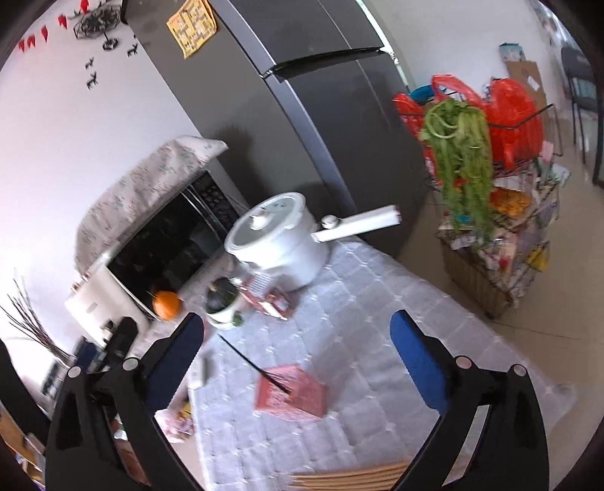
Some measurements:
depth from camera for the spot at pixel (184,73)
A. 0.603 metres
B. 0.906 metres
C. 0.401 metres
A.
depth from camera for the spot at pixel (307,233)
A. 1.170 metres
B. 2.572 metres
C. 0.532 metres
C.
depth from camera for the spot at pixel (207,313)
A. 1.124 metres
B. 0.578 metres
B.
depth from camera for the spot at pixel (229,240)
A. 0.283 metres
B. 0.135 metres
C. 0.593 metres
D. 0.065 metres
C.
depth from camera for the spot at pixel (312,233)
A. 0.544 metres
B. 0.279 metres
A.
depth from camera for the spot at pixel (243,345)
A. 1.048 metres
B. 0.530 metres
B.
